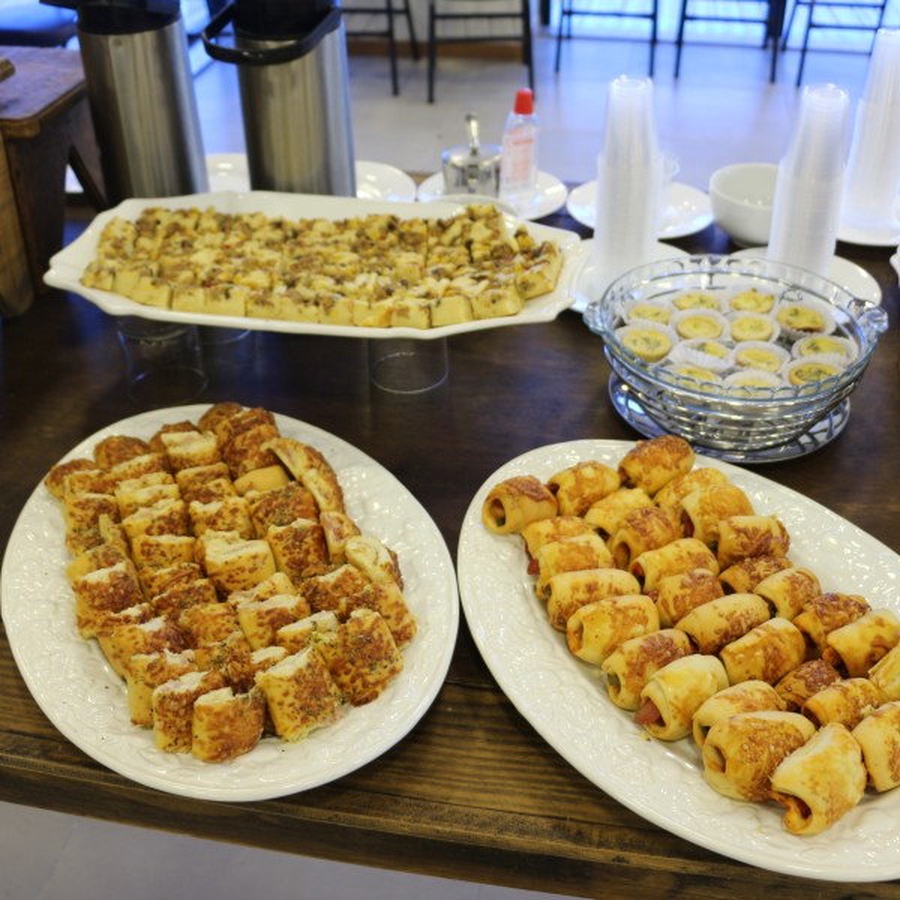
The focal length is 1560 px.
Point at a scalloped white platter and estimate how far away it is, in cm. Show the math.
Pixel: (300, 209)
Edge pixels: (57, 254), (575, 272)
Span in pixels = sqrt((575 - 57)^2 + (272 - 254)^2) = 518 px
Actual span: about 40.1 cm
Distance = focal length * actual span / span in pixels = 1560 * 40.1 / 518 = 120.8 cm
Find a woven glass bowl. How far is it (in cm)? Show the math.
Pixel: (713, 404)
Edge pixels: (587, 323), (857, 383)
Span in pixels = sqrt((857 - 587)^2 + (383 - 323)^2) = 277 px
Actual span: about 20.0 cm
Distance = focal length * actual span / span in pixels = 1560 * 20.0 / 277 = 112.6 cm
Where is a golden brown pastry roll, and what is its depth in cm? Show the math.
Pixel: (752, 750)
Edge pixels: (707, 782), (801, 716)
Span in pixels = sqrt((801 - 707)^2 + (782 - 716)^2) = 115 px
Actual span: about 6.6 cm
Distance = focal length * actual span / span in pixels = 1560 * 6.6 / 115 = 89.5 cm
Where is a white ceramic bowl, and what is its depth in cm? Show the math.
Pixel: (744, 201)
Edge pixels: (743, 162), (747, 246)
Span in pixels = sqrt((747 - 743)^2 + (246 - 162)^2) = 84 px
Actual span: about 7.5 cm
Distance = focal length * actual span / span in pixels = 1560 * 7.5 / 84 = 139.3 cm
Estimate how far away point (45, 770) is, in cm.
94.7
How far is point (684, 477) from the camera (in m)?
1.064
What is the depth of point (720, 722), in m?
0.907
